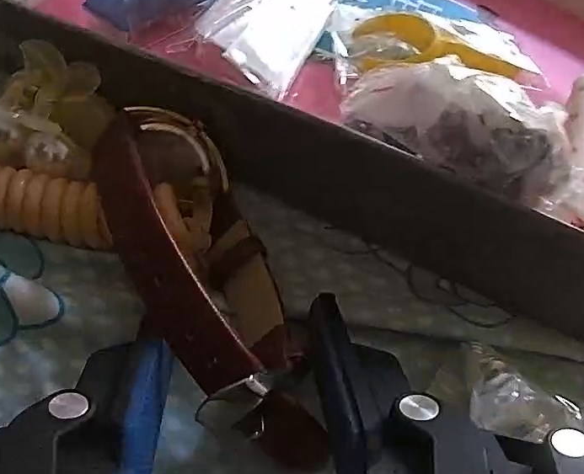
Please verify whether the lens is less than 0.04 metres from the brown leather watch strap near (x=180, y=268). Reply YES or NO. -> NO.
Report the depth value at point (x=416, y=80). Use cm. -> 13.1 centimetres.
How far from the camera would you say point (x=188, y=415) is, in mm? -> 109 millimetres.
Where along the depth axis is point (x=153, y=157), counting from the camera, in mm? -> 130 millimetres.
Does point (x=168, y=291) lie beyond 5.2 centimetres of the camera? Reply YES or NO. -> YES.
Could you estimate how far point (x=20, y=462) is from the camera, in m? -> 0.061 metres.
